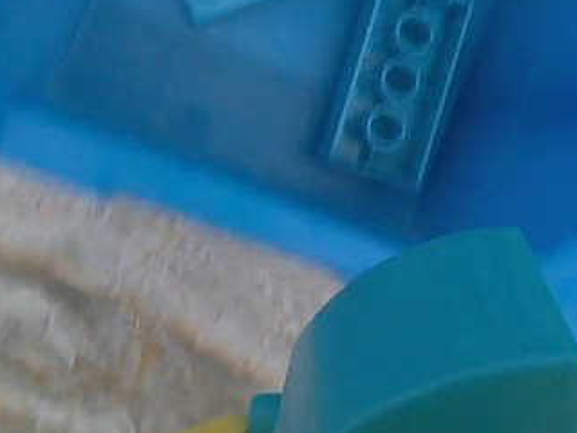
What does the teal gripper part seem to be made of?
It seems to be made of plastic.
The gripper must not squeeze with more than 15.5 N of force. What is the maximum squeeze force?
15.5 N
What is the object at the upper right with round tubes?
It is a see-through light blue toy building brick, seen from its underside.
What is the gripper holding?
Nothing
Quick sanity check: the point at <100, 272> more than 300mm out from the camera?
nope
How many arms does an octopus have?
Eight arms
